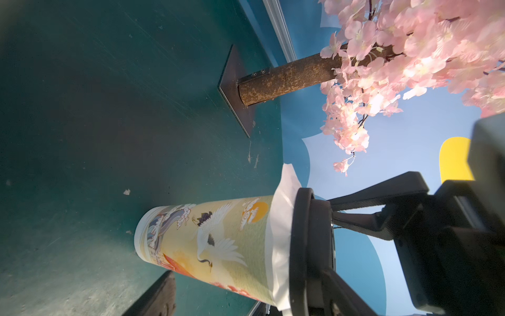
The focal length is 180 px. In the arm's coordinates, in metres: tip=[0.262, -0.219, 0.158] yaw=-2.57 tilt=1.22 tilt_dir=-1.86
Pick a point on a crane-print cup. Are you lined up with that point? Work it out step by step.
Crane-print cup: pixel (216, 240)
Going straight down, the gripper lands at: (101, 240)
Error right in the image ≈ 0.022 m
Error up in the image ≈ 0.005 m
Image right, in the arm's axes = (cos(yaw), sin(yaw)) = (cos(-2.57), sin(-2.57)) = (-0.841, -0.541)
Image up, in the arm's axes = (-sin(yaw), cos(yaw)) = (0.541, -0.841)
Move = error right × image right + error up × image up = 0.022 × (-0.841, -0.541) + 0.005 × (0.541, -0.841) = (-0.016, -0.016) m
Target = tip + move = (0.262, -0.219) + (-0.016, -0.016) = (0.246, -0.235) m
Length of the move = √((-0.016)² + (-0.016)²) = 0.023 m
Lined up (within 0.02 m)? 0.023 ≥ 0.02, so no
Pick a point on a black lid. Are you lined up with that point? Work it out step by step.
Black lid: pixel (303, 246)
Going straight down, the gripper lands at: (101, 240)
Error right in the image ≈ 0.018 m
Error up in the image ≈ 0.008 m (measured parallel to the ground, though from here the point appears below the landing spot)
Image right, in the arm's axes = (cos(yaw), sin(yaw)) = (cos(-2.57), sin(-2.57)) = (-0.841, -0.541)
Image up, in the arm's axes = (-sin(yaw), cos(yaw)) = (0.541, -0.841)
Move = error right × image right + error up × image up = 0.018 × (-0.841, -0.541) + 0.008 × (0.541, -0.841) = (-0.011, -0.016) m
Target = tip + move = (0.262, -0.219) + (-0.011, -0.016) = (0.251, -0.235) m
Length of the move = √((-0.011)² + (-0.016)²) = 0.019 m
Lined up (within 0.02 m)? 0.019 < 0.02, so yes
